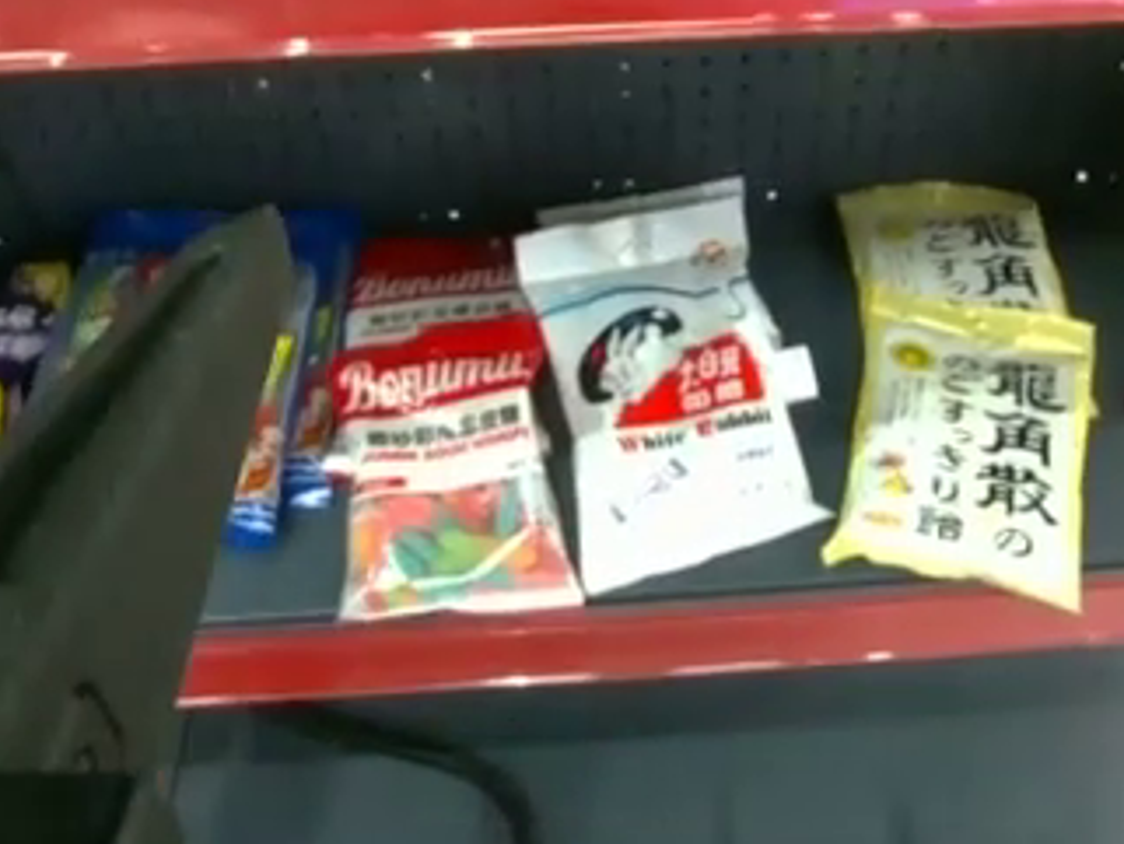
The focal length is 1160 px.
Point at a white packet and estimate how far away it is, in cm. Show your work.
Location: (635, 281)
Edges: (614, 219), (707, 560)
Apparent size = √((707 − 614)² + (560 − 219)²) = 353 px
Physical size ≈ 20.7 cm
Distance from the camera = focal length × physical size / apparent size = 1160 × 20.7 / 353 = 68.0 cm
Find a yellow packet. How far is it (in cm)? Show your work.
Location: (964, 492)
Edges: (855, 428), (1083, 466)
Apparent size = √((1083 − 855)² + (466 − 428)²) = 231 px
Physical size ≈ 12.5 cm
Distance from the camera = focal length × physical size / apparent size = 1160 × 12.5 / 231 = 62.8 cm
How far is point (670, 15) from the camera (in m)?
0.308
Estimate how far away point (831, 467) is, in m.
0.653
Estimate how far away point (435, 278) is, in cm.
73.0
